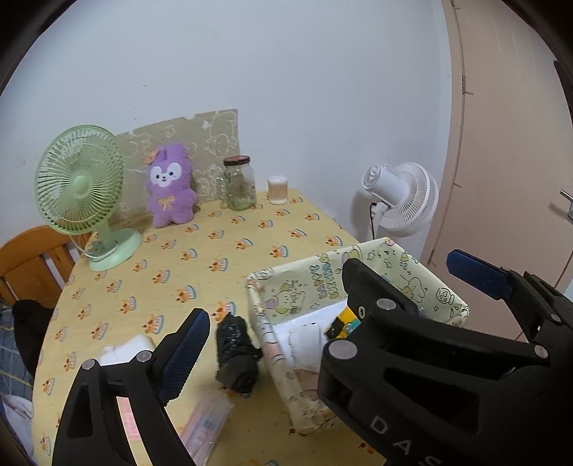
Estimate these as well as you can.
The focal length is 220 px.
**Can you tell me which is farther away, the point at column 164, row 284 or the point at column 396, row 152?**
point at column 396, row 152

**Is the point at column 361, row 158 nearer to the point the photo was taken from than the point at column 152, row 324?**
No.

**Could you tell me how far apart the point at column 361, row 158 and the point at column 152, row 324 really are? Measure in cm. Just the number.**
84.2

**Could you work out the distance between the point at column 200, row 274 and the point at column 226, row 89? Measure in cm. Just the number.**
51.4

**please estimate depth for the point at column 174, row 133
Measure in cm. Just the number.**
50.2

**Guess how far the point at column 200, row 274 is from the lens. Measure in cm. Just the number.**
37.7

**If I'm looking through this camera, how far away is the point at column 226, row 89? Measure in cm. Just the number.**
48.7

